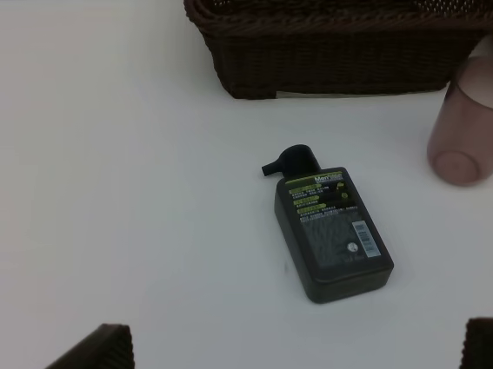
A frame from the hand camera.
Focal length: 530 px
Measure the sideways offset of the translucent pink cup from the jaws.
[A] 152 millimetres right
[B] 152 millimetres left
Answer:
A
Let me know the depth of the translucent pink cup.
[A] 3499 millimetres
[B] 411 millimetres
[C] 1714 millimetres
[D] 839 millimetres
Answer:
B
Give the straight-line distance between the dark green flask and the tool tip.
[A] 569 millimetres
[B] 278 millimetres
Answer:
B
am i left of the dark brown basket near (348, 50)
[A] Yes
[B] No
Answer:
A
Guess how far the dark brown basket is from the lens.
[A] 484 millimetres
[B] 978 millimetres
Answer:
A
